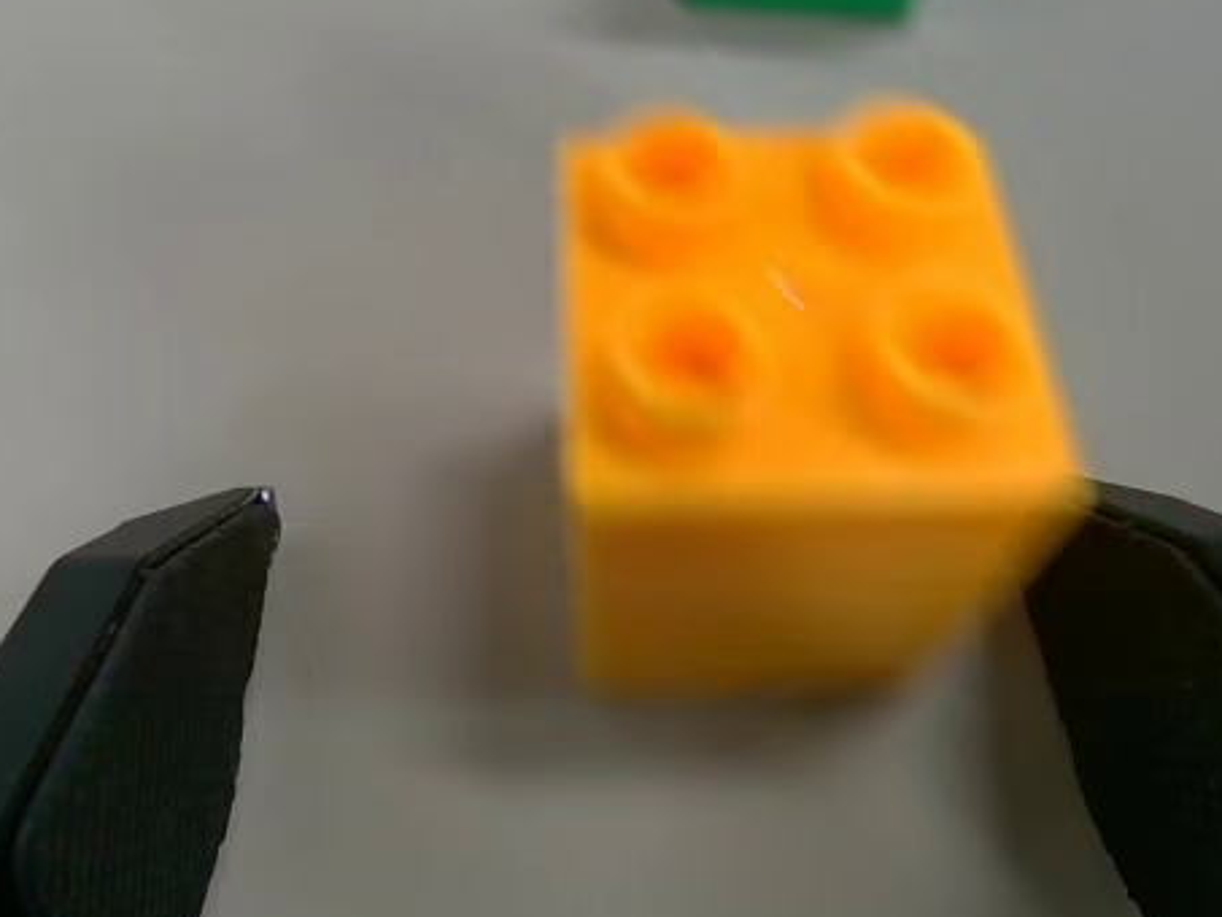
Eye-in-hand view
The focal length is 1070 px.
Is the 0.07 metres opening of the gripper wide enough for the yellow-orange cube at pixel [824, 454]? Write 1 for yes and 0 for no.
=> 1
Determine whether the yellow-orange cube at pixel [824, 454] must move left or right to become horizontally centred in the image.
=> left
